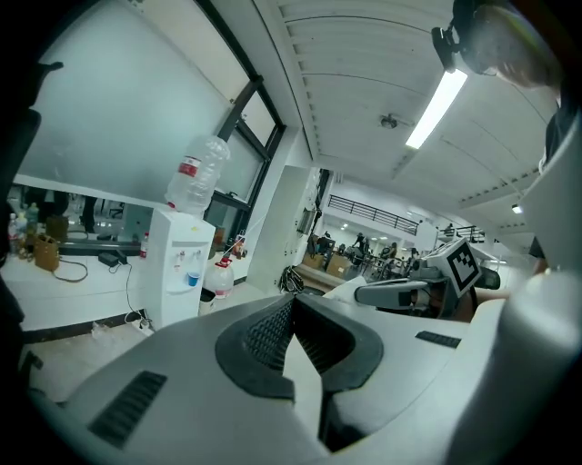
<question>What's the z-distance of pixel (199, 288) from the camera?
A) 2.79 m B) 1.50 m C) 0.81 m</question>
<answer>C</answer>
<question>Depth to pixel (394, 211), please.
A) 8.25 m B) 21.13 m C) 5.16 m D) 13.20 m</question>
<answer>C</answer>
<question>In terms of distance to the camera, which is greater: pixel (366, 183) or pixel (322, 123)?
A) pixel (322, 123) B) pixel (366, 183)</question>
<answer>B</answer>
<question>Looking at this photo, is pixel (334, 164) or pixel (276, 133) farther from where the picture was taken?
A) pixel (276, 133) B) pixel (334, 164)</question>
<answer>B</answer>
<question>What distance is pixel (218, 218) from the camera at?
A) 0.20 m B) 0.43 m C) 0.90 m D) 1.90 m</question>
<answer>D</answer>
